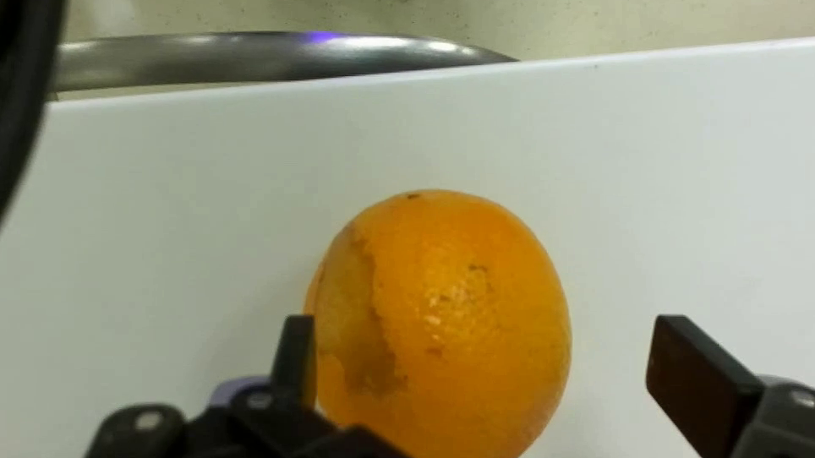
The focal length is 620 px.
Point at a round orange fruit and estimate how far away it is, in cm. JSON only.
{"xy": [435, 298], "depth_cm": 16.1}
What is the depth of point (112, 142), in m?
0.233
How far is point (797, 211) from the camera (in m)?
0.240
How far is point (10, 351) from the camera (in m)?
0.248
